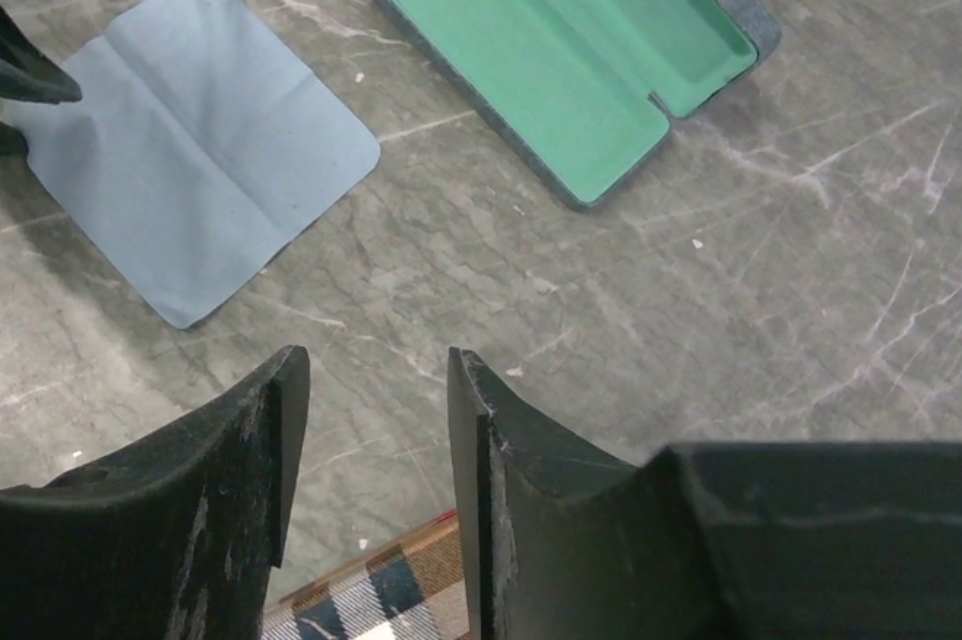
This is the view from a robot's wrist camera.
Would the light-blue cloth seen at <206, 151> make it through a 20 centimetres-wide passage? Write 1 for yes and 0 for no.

1

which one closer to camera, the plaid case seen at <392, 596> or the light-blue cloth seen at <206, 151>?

That's the plaid case.

